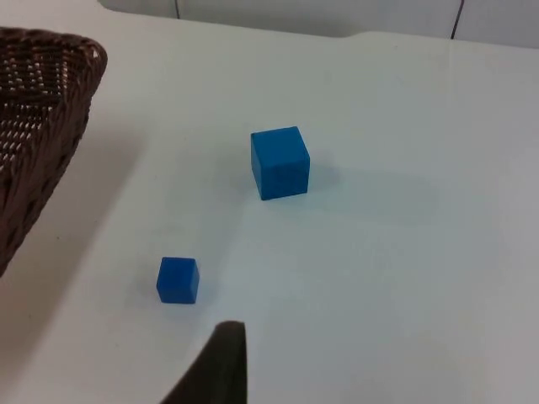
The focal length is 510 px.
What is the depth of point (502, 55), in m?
0.691
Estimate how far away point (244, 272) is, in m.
0.466
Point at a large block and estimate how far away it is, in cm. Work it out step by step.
Pixel: (280, 162)
Edge pixels: (275, 129), (286, 196)
Span in the image = √((286 - 275)² + (196 - 129)²) = 68 px
True span ≈ 6.8 cm
Depth = focal length · true span / span in the image = 510 · 6.8 / 68 = 51.0 cm
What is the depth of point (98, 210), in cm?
51.5
